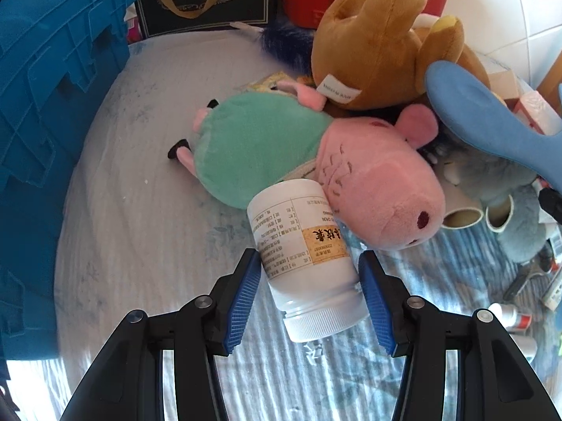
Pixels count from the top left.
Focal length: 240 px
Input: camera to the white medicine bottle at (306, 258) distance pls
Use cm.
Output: Its depth is about 10.5 centimetres.
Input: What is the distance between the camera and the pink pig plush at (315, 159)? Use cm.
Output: 14.6 centimetres from the camera.
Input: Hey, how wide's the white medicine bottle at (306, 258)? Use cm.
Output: About 4.1 centimetres, judging by the image.
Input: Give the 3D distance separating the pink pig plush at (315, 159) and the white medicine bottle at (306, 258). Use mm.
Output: approx 64 millimetres
